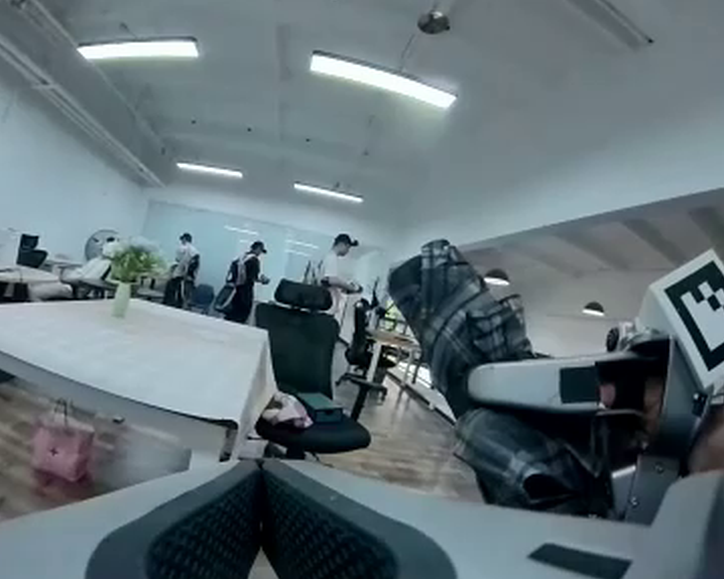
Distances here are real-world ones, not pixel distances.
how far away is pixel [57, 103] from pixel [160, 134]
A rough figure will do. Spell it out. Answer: Two hundred forty-one centimetres.
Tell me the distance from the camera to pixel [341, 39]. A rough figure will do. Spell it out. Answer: Two hundred sixty-four centimetres.
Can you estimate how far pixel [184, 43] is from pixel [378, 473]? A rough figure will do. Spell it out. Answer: Three hundred forty-seven centimetres.
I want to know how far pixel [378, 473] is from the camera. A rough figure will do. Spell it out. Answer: One hundred ninety-four centimetres.
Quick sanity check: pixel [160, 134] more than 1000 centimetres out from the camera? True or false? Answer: False.
